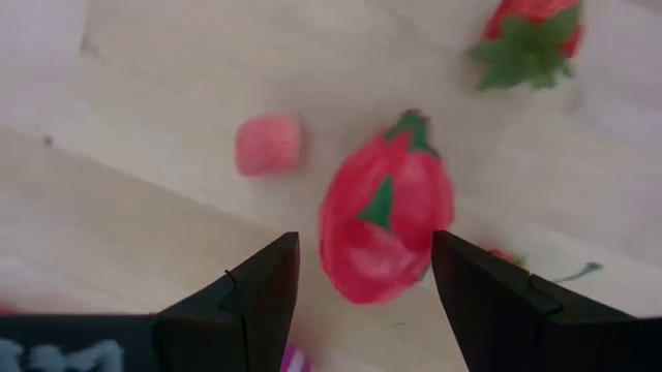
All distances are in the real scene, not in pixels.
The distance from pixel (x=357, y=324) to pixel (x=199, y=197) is 100 mm.
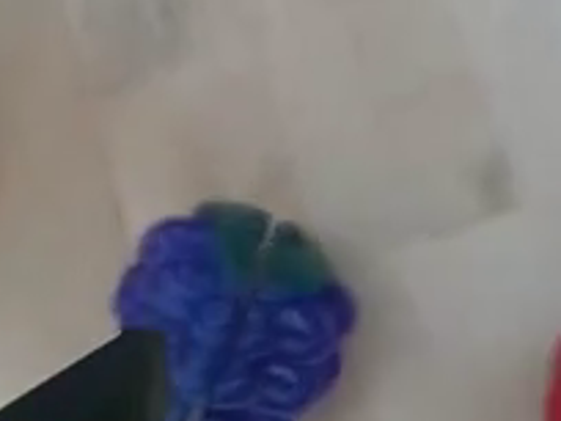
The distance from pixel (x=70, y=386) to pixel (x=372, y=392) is 124 mm.
